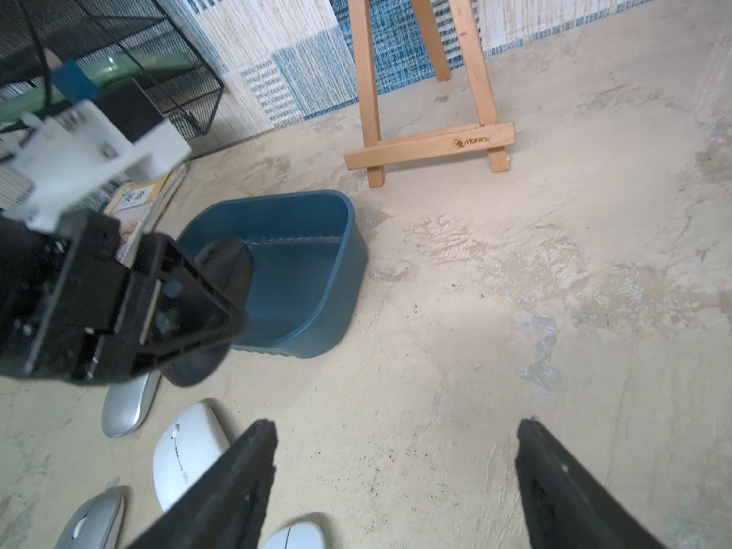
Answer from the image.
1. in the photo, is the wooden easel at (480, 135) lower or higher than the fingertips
higher
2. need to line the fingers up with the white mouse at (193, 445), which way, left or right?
left
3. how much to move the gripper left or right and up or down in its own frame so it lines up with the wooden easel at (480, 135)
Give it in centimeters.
8.4 centimeters to the right and 4.1 centimeters up
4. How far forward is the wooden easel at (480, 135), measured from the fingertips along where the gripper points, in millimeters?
roughly 289 millimeters
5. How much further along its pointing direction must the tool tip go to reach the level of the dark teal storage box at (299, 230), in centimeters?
roughly 31.7 centimeters
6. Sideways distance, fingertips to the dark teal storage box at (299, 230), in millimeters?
124 millimeters to the left
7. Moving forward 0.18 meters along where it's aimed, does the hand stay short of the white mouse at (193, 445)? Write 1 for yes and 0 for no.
0
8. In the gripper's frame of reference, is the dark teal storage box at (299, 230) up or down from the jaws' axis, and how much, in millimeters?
70 millimeters down
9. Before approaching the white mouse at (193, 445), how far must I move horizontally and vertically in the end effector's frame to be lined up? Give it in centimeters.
17.9 centimeters to the left and 17.9 centimeters down
